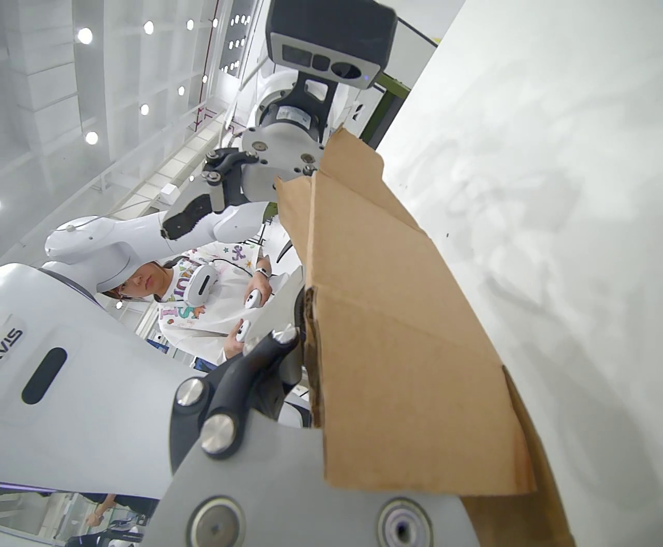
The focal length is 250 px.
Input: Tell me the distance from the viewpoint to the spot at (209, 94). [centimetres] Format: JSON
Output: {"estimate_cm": 576}
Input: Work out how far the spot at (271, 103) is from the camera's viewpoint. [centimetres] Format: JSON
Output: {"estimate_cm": 22}
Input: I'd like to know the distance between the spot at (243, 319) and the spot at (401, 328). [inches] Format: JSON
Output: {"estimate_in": 35}
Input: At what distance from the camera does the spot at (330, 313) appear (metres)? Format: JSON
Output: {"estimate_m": 0.06}
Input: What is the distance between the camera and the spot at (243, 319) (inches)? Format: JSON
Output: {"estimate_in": 34}
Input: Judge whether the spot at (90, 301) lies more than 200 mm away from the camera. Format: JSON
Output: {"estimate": true}
